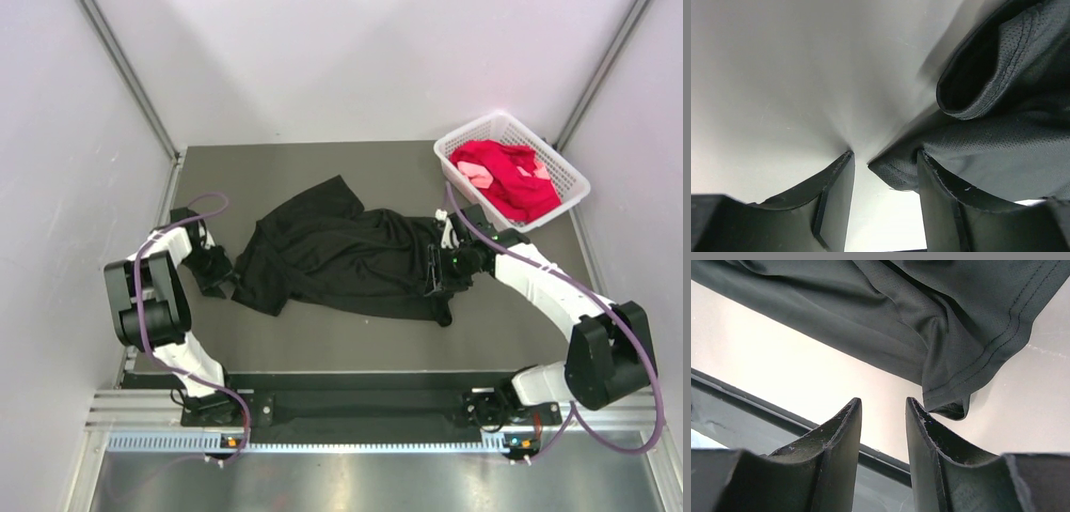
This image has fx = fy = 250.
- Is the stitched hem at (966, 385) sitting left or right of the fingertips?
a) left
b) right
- b)
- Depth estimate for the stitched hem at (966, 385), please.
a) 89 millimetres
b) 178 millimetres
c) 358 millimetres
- b)
